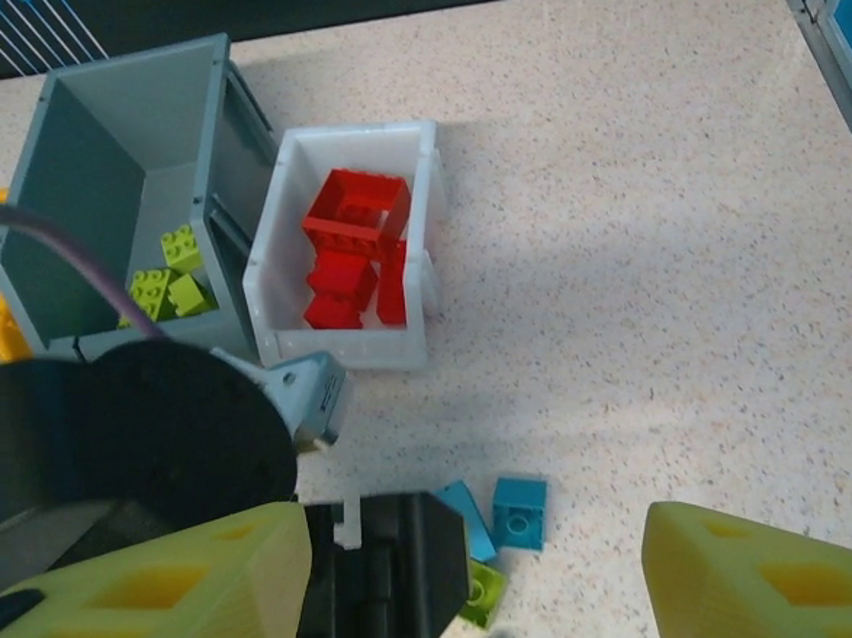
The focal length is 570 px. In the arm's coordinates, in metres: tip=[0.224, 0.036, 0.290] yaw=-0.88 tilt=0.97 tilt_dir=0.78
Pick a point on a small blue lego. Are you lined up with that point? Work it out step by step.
Small blue lego: pixel (517, 495)
Where the gripper would land if it went straight down: (534, 602)
Gap right in the picture ≈ -0.005 m
Gap up in the picture ≈ 0.058 m
Picture right, in the arm's axes = (cos(yaw), sin(yaw)) = (cos(-0.88), sin(-0.88)) = (0.637, -0.771)
Picture up, in the arm's axes = (-sin(yaw), cos(yaw)) = (0.771, 0.637)
Move = gap right × picture right + gap up × picture up = -0.005 × (0.637, -0.771) + 0.058 × (0.771, 0.637) = (0.042, 0.041) m
New position = tip + move = (0.224, 0.036) + (0.042, 0.041) = (0.266, 0.077) m
Distance to move = √(0.042² + 0.041²) = 0.059 m
Lined up (within 0.02 m)? 0.059 ≥ 0.02, so no
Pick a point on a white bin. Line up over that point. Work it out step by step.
White bin: pixel (392, 147)
Where the gripper would land if it went straight down: (534, 602)
Gap right in the picture ≈ -0.086 m
Gap up in the picture ≈ 0.311 m
Picture right, in the arm's axes = (cos(yaw), sin(yaw)) = (cos(-0.88), sin(-0.88)) = (0.637, -0.771)
Picture up, in the arm's axes = (-sin(yaw), cos(yaw)) = (0.771, 0.637)
Move = gap right × picture right + gap up × picture up = -0.086 × (0.637, -0.771) + 0.311 × (0.771, 0.637) = (0.185, 0.264) m
New position = tip + move = (0.224, 0.036) + (0.185, 0.264) = (0.409, 0.300) m
Distance to move = √(0.185² + 0.264²) = 0.322 m
Lined up already (within 0.02 m)? 0.322 ≥ 0.02, so no
